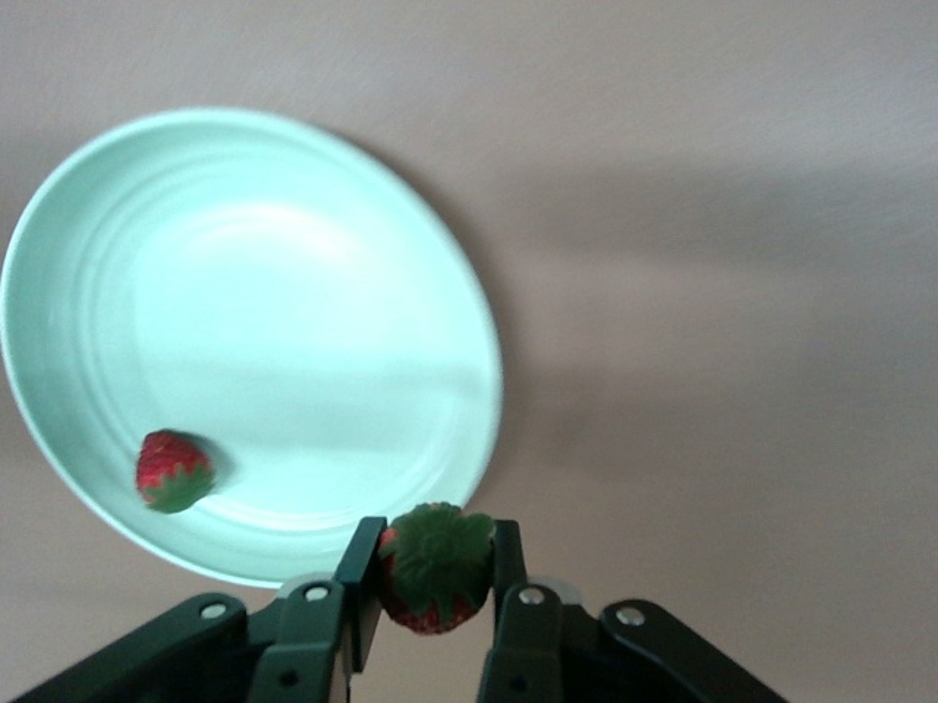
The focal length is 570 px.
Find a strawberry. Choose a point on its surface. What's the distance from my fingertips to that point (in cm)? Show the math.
Where the fingertips would meet: at (438, 572), depth ≈ 16.4 cm
Strawberry: at (436, 563), depth ≈ 13.5 cm
Ahead = object depth - fingertip depth = 13.5 - 16.4 = -2.9 cm
Right of the fingertips ≈ 0.1 cm
Down from the fingertips ≈ -1.3 cm
Straight-line distance = √(ahead² + right² + down²) = √((-2.9)² + 0.1² + (-1.3)²) = 3.2 cm
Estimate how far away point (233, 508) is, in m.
0.264
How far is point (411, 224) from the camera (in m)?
0.204
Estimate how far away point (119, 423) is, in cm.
25.3
